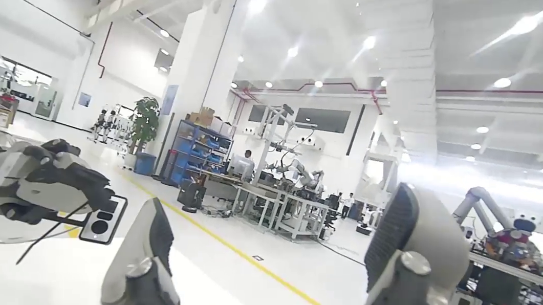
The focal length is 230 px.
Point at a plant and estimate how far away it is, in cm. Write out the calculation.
Position in the image: (146, 110)
Opposite edges: (142, 149), (148, 97)
Apparent size = sqrt((148 - 142)^2 + (149 - 97)^2) = 52 px
Physical size ≈ 117.9 cm
Depth = focal length * physical size / apparent size = 230 * 117.9 / 52 = 521.5 cm
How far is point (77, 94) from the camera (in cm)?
599.2
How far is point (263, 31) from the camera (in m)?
5.871
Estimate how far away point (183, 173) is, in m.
4.889
